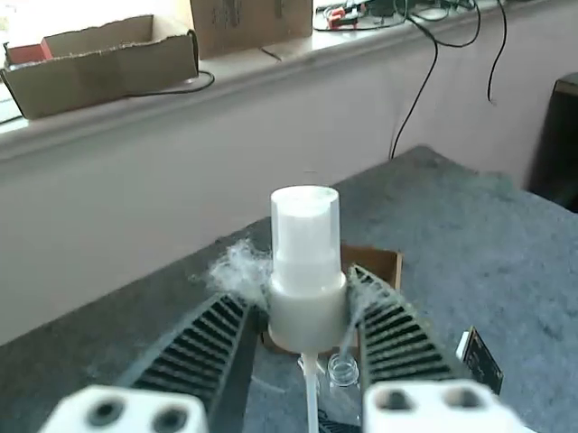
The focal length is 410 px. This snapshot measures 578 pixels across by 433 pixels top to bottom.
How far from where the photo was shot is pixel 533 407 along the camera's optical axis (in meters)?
0.406

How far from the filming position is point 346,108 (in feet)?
2.261

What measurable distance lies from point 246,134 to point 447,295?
0.354 metres

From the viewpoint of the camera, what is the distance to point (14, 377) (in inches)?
18.94

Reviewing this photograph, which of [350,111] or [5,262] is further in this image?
[350,111]

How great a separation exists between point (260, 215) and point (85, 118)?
0.329 m

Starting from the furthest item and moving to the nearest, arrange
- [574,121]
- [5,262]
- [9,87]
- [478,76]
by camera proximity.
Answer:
[574,121] → [478,76] → [5,262] → [9,87]

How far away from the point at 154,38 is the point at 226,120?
0.134 meters

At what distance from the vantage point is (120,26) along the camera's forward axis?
0.505 metres

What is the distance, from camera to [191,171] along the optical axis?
0.569m

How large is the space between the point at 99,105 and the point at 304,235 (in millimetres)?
398

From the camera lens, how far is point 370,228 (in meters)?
0.649

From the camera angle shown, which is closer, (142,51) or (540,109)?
(142,51)

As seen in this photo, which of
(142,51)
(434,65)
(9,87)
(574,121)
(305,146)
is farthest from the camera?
(574,121)

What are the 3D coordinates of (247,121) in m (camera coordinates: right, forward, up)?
(-0.059, 0.584, 0.136)

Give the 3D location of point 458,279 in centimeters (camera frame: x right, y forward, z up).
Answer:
(22.8, 55.0, -8.5)

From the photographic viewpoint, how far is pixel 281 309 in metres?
0.114

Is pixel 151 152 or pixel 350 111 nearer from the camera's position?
pixel 151 152

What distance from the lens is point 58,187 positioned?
473 millimetres

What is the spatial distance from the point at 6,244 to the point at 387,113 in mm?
625

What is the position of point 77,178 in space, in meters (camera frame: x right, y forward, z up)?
(-0.249, 0.481, 0.045)

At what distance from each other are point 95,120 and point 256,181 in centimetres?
27.0

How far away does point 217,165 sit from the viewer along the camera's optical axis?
1.932 feet
